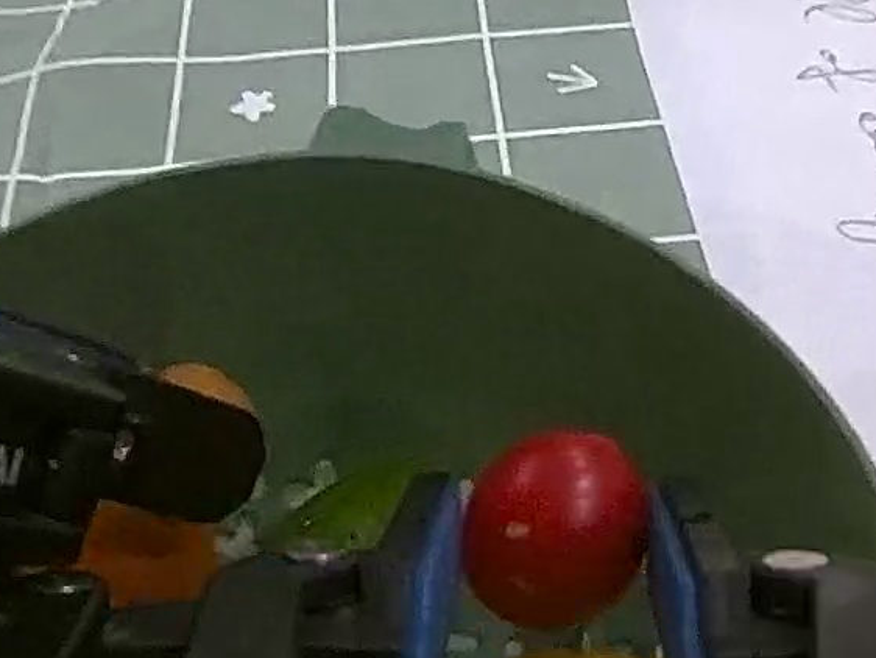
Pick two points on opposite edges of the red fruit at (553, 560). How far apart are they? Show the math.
True span ≈ 2.5 cm
Endpoints: (546, 634), (566, 429)
Span in the image = √((566 - 546)² + (634 - 429)²) = 206 px
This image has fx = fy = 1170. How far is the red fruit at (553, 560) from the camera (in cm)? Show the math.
Depth = focal length × true span / span in the image = 1170 × 2.5 / 206 = 14.2 cm
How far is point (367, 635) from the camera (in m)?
0.092
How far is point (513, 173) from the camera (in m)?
0.333
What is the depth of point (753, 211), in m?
0.323
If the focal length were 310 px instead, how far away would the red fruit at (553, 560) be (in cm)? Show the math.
Depth = focal length × true span / span in the image = 310 × 2.5 / 206 = 3.8 cm
